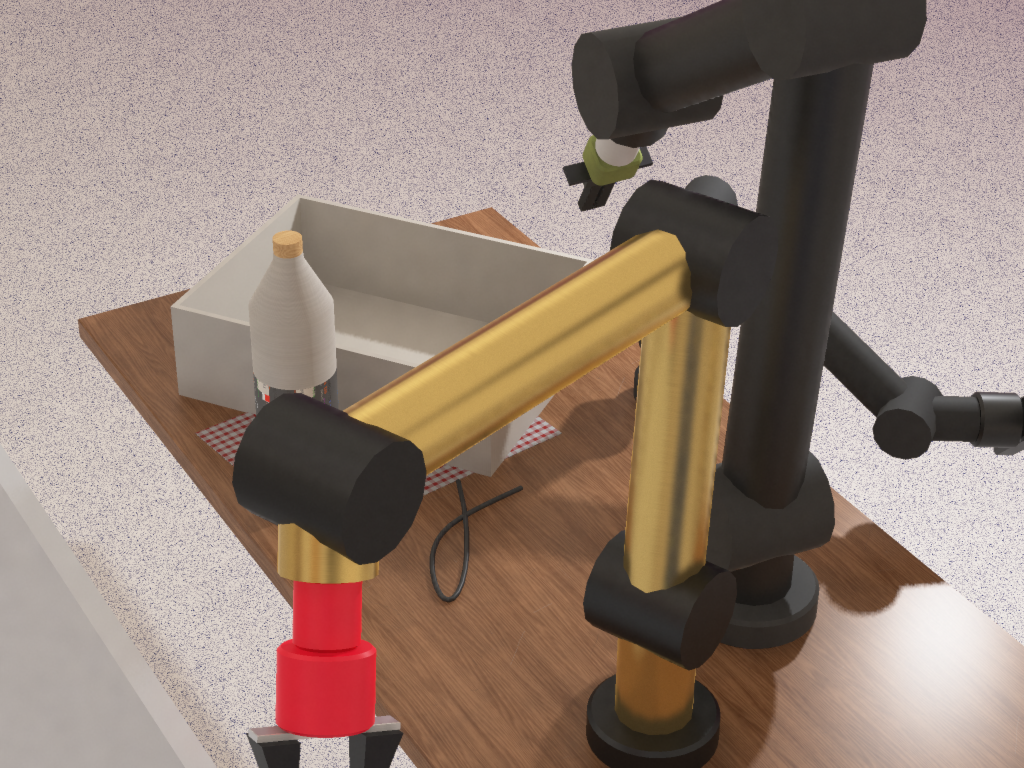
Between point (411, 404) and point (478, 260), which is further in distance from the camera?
point (478, 260)

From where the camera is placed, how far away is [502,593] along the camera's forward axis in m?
2.135

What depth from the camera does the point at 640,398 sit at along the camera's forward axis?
1750 mm

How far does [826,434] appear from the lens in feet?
11.683

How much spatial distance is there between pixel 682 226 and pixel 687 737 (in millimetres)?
515

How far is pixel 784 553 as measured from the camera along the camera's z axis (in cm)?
203.1

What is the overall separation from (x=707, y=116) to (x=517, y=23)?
3062 mm

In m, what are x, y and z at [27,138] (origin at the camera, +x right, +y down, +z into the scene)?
(-1.041, -0.527, 4.483)

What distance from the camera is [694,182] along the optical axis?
2304 mm

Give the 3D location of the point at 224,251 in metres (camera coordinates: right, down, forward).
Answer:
(-0.562, -0.259, 4.076)

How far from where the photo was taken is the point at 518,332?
1.566m

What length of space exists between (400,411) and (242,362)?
0.898 m

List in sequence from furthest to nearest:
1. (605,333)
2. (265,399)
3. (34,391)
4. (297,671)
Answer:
(34,391)
(265,399)
(605,333)
(297,671)

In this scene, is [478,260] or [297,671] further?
[478,260]

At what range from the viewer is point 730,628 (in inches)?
80.78

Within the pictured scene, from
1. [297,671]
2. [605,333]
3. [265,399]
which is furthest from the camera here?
[265,399]

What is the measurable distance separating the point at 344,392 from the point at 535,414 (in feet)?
0.741

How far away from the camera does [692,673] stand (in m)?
1.893

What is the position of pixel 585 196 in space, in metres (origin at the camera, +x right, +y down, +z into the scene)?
(0.079, -0.201, 2.235)

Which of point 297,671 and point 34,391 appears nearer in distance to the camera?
point 297,671

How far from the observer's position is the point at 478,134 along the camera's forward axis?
451.5cm

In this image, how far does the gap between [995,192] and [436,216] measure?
3.793ft

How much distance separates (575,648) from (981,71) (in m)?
3.088
